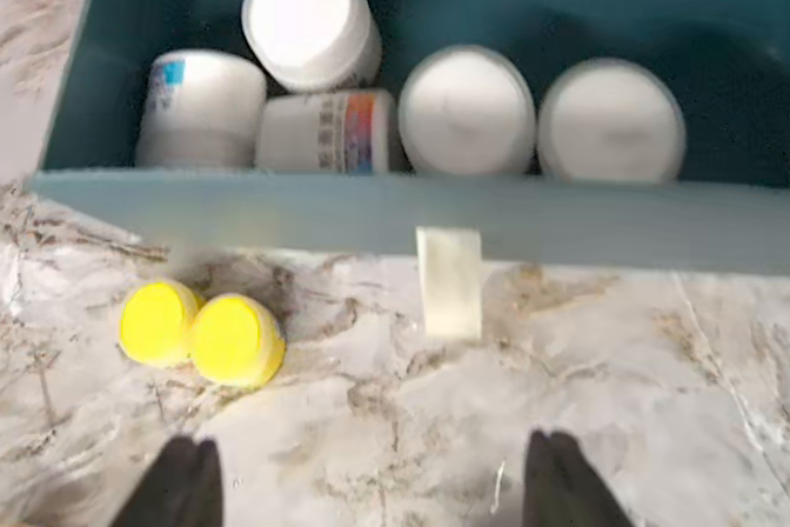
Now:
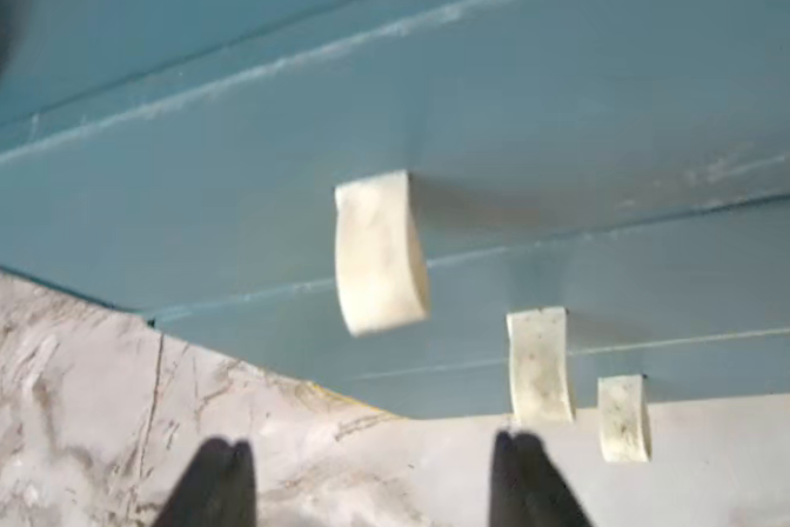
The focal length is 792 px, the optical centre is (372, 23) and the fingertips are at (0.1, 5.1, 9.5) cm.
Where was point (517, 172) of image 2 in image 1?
[573, 7]
